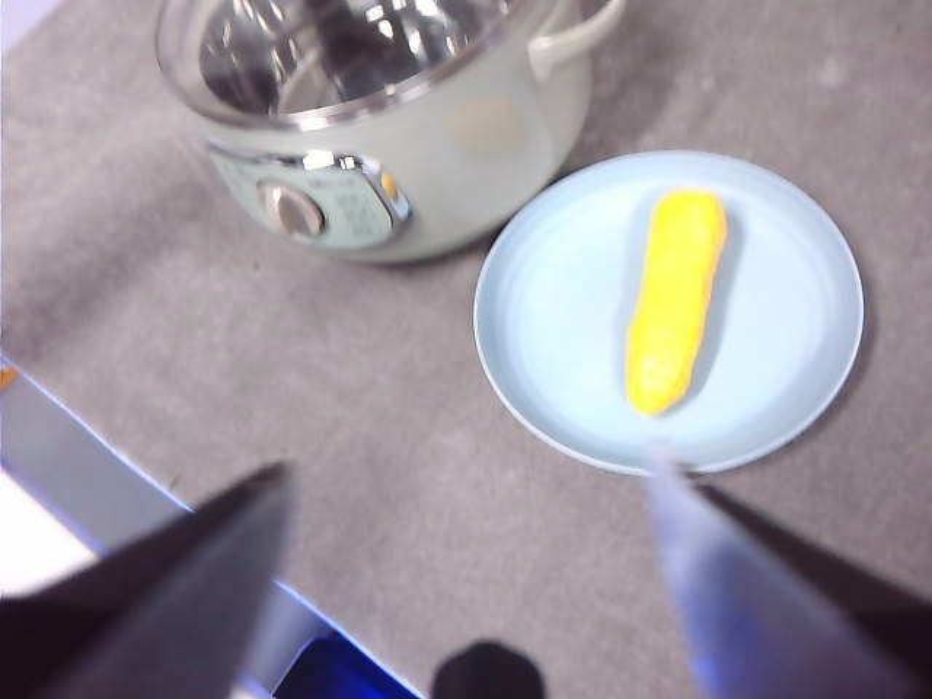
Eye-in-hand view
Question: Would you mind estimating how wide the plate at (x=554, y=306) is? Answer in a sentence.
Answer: The true width of the plate at (x=554, y=306) is 200 millimetres.

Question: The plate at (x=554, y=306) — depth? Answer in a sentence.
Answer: The depth of the plate at (x=554, y=306) is 389 millimetres.

